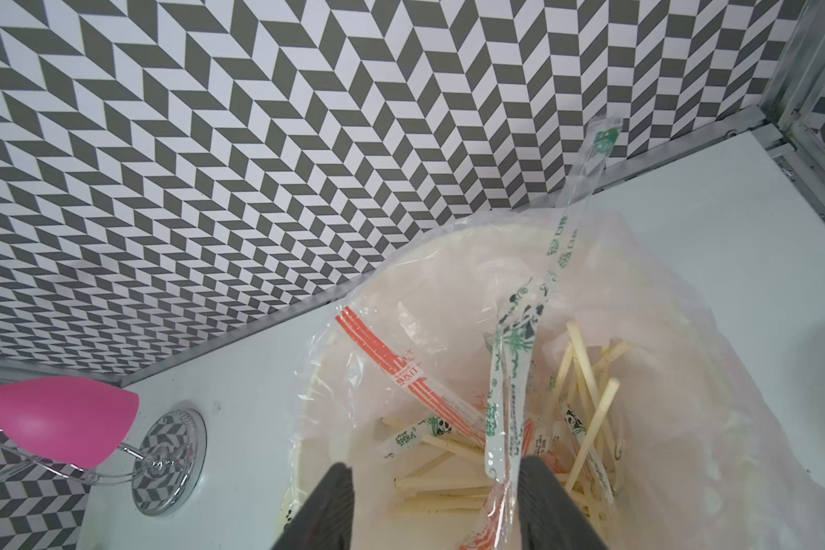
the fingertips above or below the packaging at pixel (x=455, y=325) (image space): Below
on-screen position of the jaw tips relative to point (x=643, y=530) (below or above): Above
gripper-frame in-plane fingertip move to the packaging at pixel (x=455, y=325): Right 3 cm / down 4 cm
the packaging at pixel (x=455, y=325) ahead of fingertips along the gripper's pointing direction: 12 cm
